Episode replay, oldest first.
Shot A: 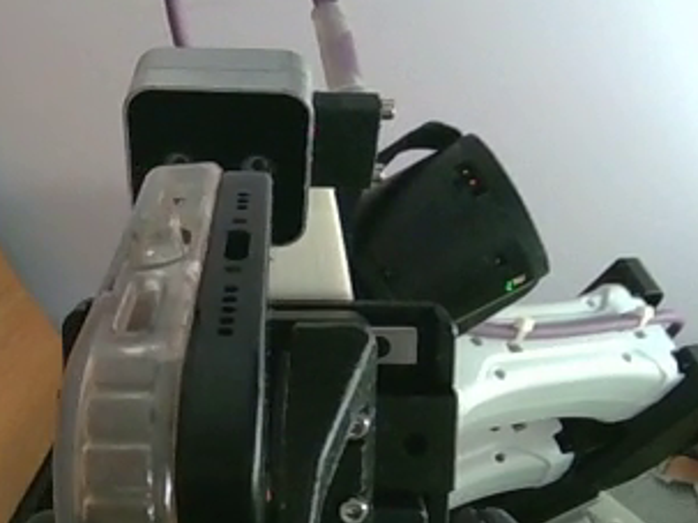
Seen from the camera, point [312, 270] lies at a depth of twenty-five centimetres.
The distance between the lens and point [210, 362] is nine centimetres.
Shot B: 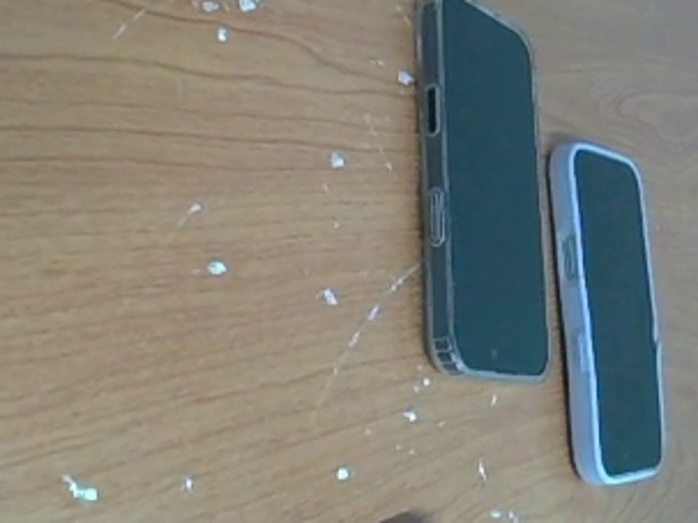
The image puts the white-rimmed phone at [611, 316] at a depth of forty-two centimetres.
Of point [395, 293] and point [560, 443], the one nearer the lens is point [395, 293].
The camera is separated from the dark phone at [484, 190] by thirty-five centimetres.
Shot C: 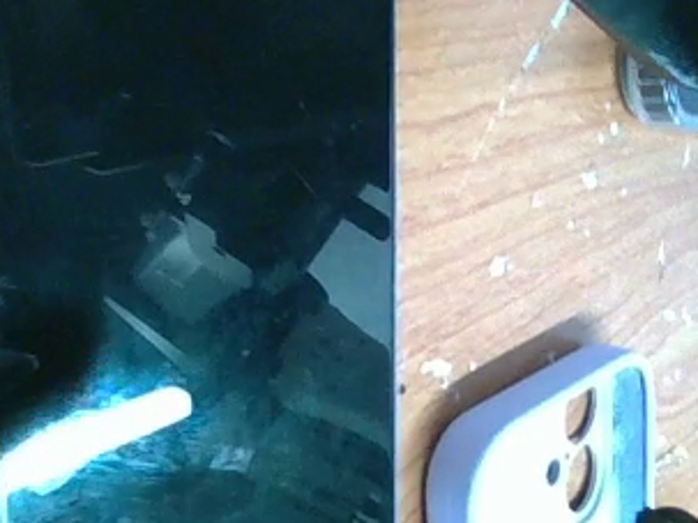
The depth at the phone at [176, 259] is eleven centimetres.
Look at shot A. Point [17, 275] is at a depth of seventy-nine centimetres.
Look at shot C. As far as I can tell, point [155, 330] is eleven centimetres from the camera.
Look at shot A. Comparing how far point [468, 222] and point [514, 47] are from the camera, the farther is point [514, 47].
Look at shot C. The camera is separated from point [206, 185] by eleven centimetres.
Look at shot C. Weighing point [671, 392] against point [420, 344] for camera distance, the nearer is point [420, 344].
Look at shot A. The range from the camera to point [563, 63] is seventy-six centimetres.
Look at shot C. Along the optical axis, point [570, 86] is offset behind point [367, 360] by six centimetres.
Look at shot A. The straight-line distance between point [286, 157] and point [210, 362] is twelve centimetres.
